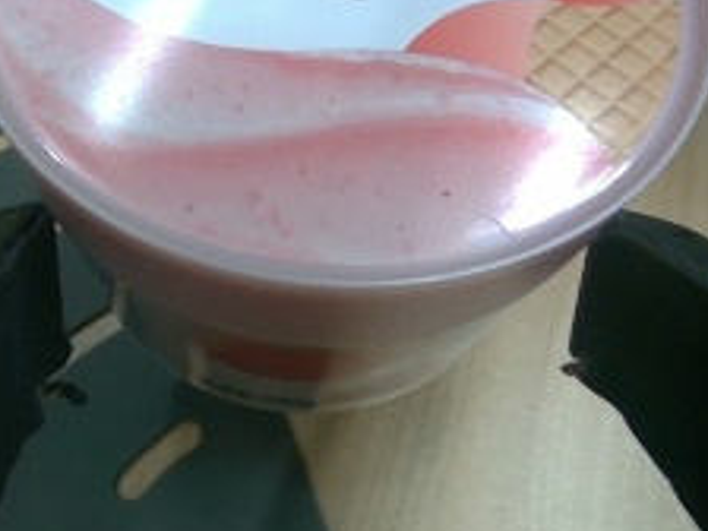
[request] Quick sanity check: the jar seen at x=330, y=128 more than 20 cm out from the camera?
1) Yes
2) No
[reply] 2
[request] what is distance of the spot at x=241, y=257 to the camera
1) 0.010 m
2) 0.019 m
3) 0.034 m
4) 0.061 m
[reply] 4
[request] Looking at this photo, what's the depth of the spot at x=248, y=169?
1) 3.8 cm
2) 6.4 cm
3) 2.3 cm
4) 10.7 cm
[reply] 2
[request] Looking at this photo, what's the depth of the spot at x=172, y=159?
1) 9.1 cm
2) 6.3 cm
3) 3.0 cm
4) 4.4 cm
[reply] 2
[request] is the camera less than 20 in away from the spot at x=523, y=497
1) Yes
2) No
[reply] 1
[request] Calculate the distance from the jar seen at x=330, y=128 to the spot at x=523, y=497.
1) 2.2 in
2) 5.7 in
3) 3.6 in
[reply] 2
